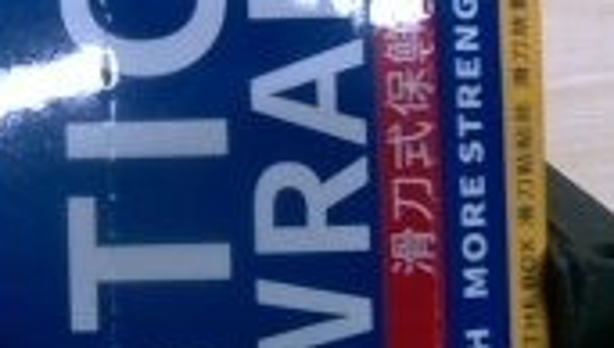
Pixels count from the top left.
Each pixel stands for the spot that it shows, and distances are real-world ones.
Estimate the distance that separates the spot at pixel (242,69) and the spot at pixel (511,234). A rough figure will do. approx. 1 inch
What is the depth value of the spot at pixel (324,191)? A rough figure will do. approx. 3 inches
Let me know the depth of the spot at pixel (572,231). A rough figure will do. approx. 3 inches
The spot at pixel (242,69) is how far from the camera? A rough figure will do. approx. 3 inches
Say the depth of the spot at pixel (174,181). A rough figure will do. approx. 3 inches
From this vantage point, how far off is the spot at pixel (551,285)? A rough figure will do. approx. 3 inches
Along the viewing direction, how far away is the spot at pixel (511,234)? A rough figure will do. approx. 3 inches
